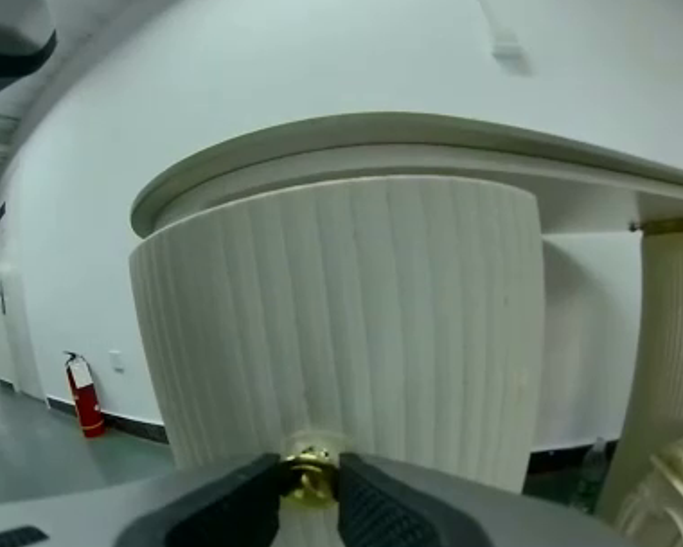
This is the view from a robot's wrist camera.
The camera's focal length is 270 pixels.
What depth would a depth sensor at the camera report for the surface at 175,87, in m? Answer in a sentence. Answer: Relative to the camera, the surface at 175,87 sits at a depth of 0.900 meters.
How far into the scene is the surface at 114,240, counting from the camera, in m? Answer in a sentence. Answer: The estimated depth of the surface at 114,240 from the camera is 0.967 meters.
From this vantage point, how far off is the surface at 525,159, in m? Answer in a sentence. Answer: In this image, the depth of the surface at 525,159 is roughly 0.168 meters.
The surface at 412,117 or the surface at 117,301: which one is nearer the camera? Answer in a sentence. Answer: Comparing the surface at 412,117 and the surface at 117,301, the smaller distance from the camera belongs to the surface at 412,117.
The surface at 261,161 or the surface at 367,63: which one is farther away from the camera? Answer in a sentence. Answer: Of the surface at 261,161 and the surface at 367,63, the camera is farther from the surface at 367,63.
